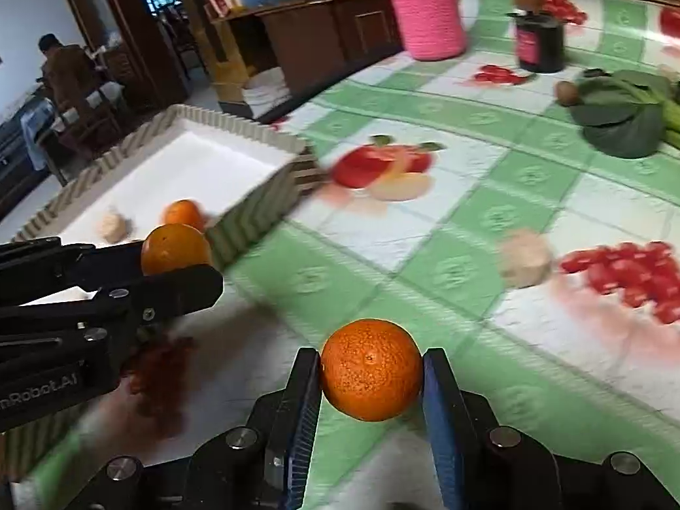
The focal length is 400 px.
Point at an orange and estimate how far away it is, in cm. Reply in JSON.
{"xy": [369, 362], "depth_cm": 10.7}
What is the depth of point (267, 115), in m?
0.413
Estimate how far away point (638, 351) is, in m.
0.151
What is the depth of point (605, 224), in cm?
20.7
